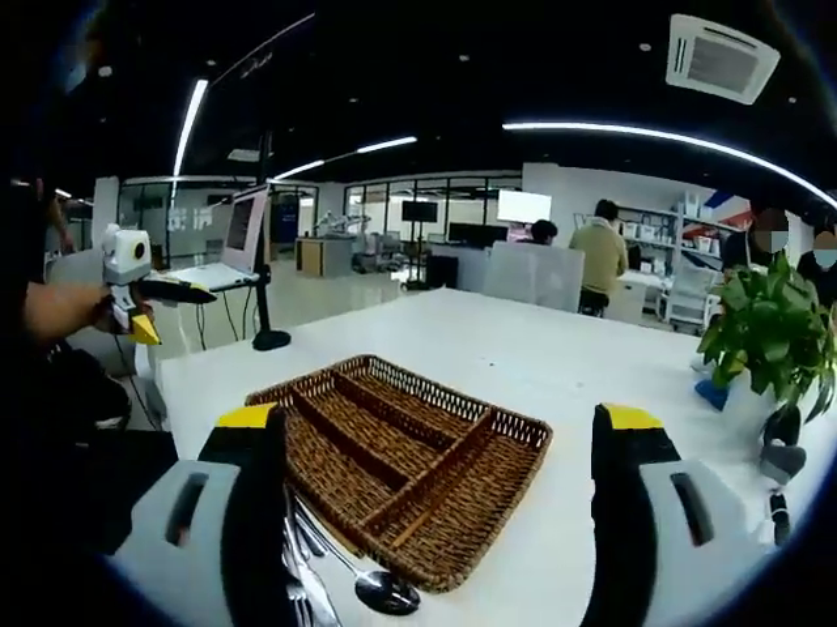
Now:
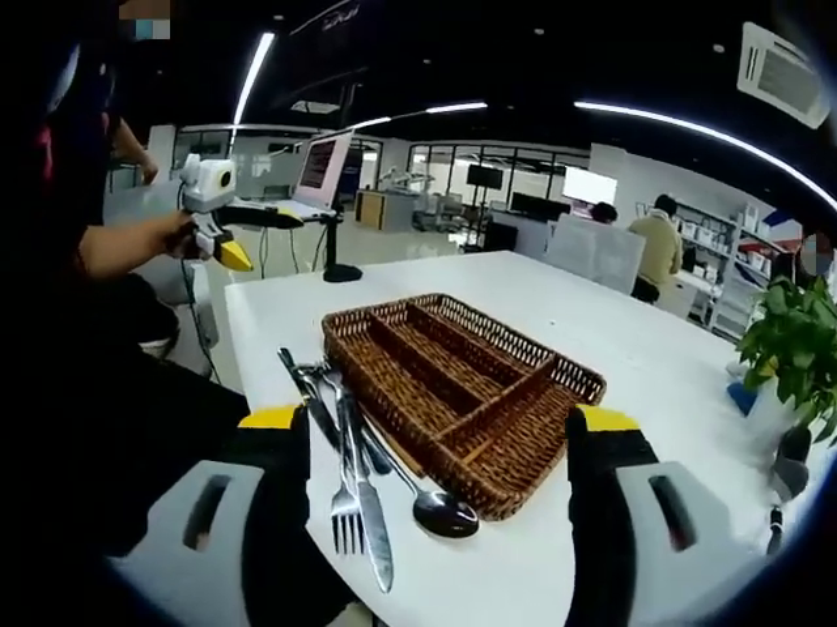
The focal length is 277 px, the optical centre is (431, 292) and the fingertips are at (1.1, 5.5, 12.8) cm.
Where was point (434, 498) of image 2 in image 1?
[372, 579]
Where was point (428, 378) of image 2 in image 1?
[356, 453]
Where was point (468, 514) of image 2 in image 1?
[405, 594]
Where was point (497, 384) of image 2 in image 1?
[431, 449]
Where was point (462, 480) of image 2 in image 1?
[394, 563]
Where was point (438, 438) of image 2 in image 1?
[363, 525]
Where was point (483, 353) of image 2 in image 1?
[411, 419]
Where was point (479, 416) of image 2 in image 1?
[408, 492]
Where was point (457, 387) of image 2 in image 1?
[383, 464]
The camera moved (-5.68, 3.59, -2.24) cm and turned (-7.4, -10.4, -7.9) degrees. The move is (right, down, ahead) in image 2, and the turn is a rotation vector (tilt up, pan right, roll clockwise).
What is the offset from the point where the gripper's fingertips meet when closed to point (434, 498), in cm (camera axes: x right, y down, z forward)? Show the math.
In image 1: (372, 579)
Lens distortion: too large to triangulate
Depth by eye ≈ 19.2 cm
Right of the camera ≈ 0.2 cm
Down from the camera ≈ 18.0 cm
Offset = (right, down, depth) − fingertips = (0.2, 18.0, 19.2) − (1.1, 5.5, 12.8) = (-0.9, 12.5, 6.4) cm
Would closing now pinch that exact spot? no
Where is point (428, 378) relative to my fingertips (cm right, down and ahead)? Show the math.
In image 1: (356, 453)
Lens distortion: too large to triangulate
Depth by eye ≈ 34.7 cm
Right of the camera ≈ -0.5 cm
Down from the camera ≈ 11.2 cm
Offset = (right, down, depth) − fingertips = (-0.5, 11.2, 34.7) − (1.1, 5.5, 12.8) = (-1.6, 5.7, 21.9) cm
Would closing now pinch that exact spot? no
